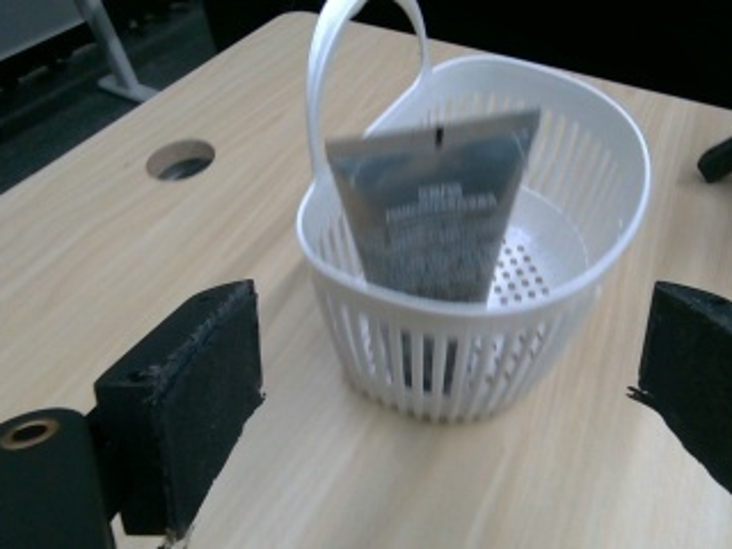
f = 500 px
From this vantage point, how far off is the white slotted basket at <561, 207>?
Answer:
Approx. 0.267 metres
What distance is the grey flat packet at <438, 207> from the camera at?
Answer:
Approx. 0.153 metres
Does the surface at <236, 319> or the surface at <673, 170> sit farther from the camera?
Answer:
The surface at <673, 170>
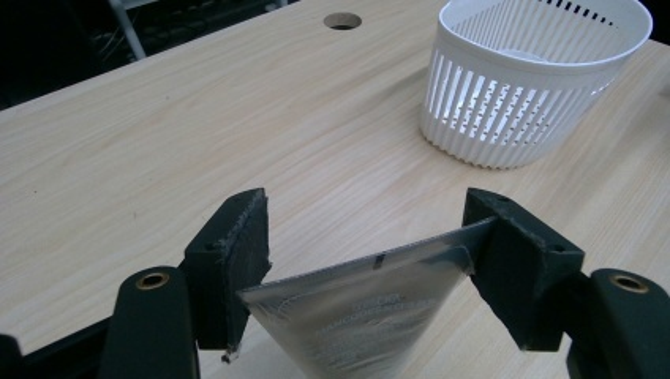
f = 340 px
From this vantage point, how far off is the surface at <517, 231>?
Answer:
Approx. 0.076 metres
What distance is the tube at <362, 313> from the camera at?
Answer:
Approx. 0.078 metres
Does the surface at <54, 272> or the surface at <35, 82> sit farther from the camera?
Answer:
The surface at <35, 82>
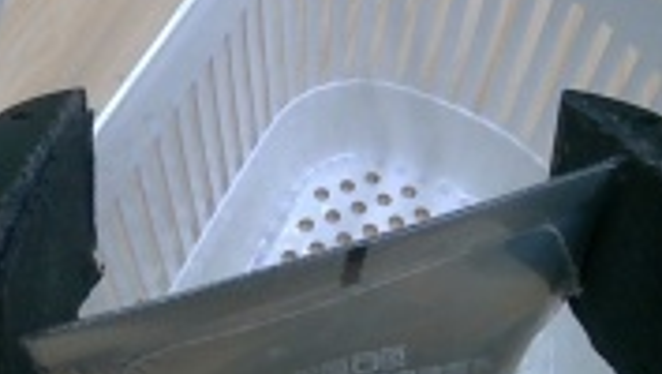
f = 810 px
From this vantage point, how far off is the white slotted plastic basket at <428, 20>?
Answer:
Approx. 0.216 metres
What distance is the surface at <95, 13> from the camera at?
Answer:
Approx. 0.294 metres
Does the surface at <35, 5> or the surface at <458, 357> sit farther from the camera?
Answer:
The surface at <35, 5>
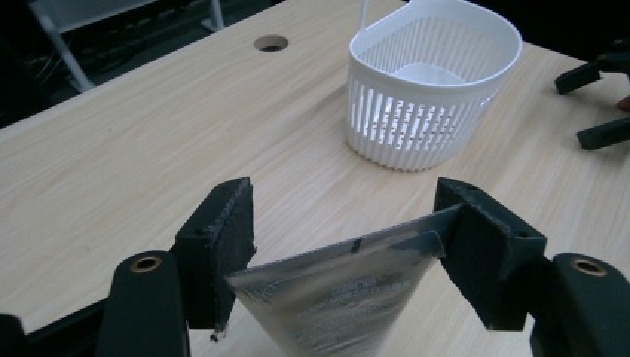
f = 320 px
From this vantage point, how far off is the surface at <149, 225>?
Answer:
Approx. 0.267 metres
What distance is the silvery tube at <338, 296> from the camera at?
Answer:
Approx. 0.076 metres
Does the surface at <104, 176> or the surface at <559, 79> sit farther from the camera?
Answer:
The surface at <559, 79>
